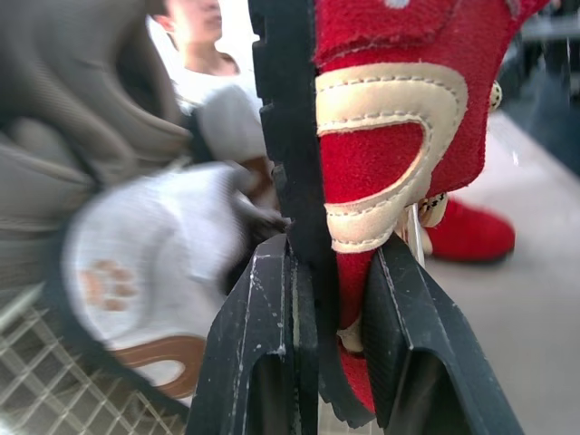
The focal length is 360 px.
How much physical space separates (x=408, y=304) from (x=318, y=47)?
0.151ft

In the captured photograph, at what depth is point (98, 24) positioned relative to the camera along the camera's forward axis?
0.540 ft

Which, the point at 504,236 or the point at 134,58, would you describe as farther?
the point at 504,236

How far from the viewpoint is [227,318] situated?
2.53 inches

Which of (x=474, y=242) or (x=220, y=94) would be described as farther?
(x=474, y=242)

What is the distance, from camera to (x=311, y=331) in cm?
6.3

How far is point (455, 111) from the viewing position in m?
0.062

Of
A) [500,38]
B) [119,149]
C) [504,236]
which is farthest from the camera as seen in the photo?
[504,236]

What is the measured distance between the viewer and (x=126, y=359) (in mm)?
128

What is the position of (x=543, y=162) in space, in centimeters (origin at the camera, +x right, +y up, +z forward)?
(33.4, 6.9, 47.6)

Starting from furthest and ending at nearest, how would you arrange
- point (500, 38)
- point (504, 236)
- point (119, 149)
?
point (504, 236) → point (119, 149) → point (500, 38)

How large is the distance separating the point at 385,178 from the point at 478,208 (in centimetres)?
35.0

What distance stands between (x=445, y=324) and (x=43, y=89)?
0.571ft

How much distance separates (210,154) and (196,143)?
1.1 cm

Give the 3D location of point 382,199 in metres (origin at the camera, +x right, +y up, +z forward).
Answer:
(0.016, 0.003, 0.065)

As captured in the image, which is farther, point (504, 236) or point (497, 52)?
point (504, 236)

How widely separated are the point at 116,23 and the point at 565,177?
1.627 feet

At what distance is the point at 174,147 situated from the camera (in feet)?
0.691

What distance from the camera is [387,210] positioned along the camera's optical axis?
66mm

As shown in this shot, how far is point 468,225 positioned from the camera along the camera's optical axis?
0.355 meters

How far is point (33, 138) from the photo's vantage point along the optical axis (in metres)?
0.134

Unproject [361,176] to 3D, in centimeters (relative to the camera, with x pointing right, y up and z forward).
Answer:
(1.2, 0.7, 6.3)
